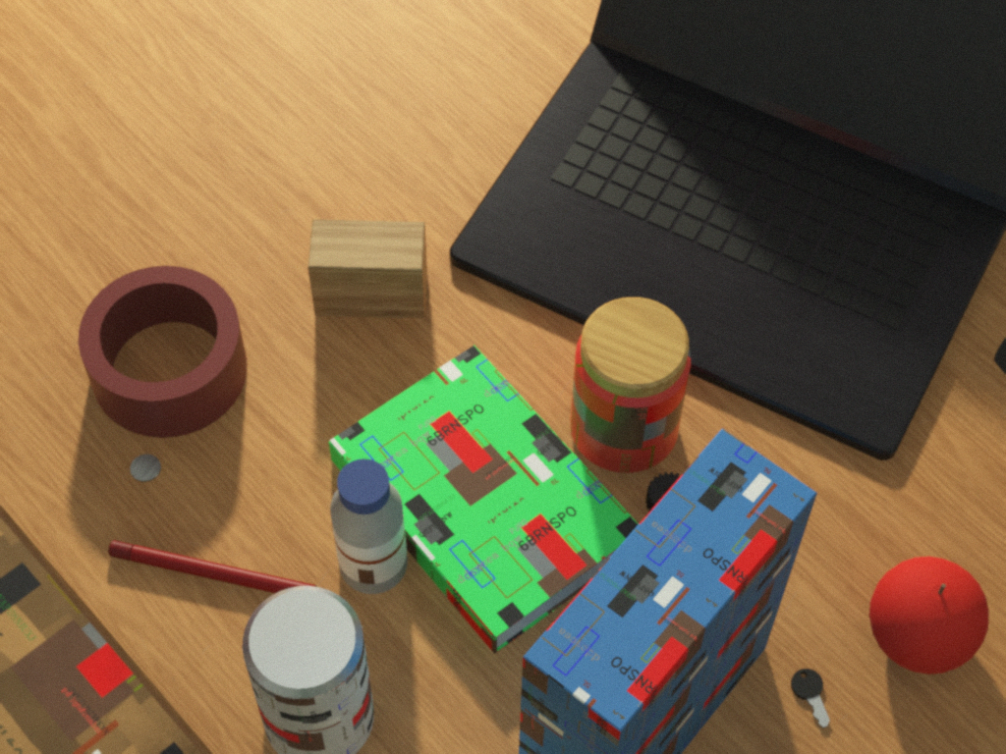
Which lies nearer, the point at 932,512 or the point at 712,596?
the point at 712,596

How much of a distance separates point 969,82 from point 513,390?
0.38 metres

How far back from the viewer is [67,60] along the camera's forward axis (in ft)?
4.52

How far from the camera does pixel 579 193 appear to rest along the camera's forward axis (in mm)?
1303

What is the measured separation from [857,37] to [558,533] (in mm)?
417

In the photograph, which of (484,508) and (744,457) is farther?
(484,508)

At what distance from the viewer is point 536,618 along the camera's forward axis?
1148mm

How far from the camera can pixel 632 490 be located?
3.925 feet

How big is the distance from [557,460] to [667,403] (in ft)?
0.29

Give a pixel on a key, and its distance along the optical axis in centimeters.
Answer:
(810, 693), 112.3 centimeters

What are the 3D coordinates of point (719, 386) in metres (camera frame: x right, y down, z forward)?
(0.144, 0.006, 1.233)

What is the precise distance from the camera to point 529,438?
1.19 meters

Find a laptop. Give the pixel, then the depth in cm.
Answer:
(770, 193), 130.3 cm

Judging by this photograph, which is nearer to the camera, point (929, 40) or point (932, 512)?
point (932, 512)

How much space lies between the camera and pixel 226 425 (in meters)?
1.22

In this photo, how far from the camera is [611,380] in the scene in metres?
1.11

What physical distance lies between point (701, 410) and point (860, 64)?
0.28 metres

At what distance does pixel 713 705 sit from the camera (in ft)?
3.61

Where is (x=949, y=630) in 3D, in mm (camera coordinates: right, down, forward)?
(261, 148, 1084)
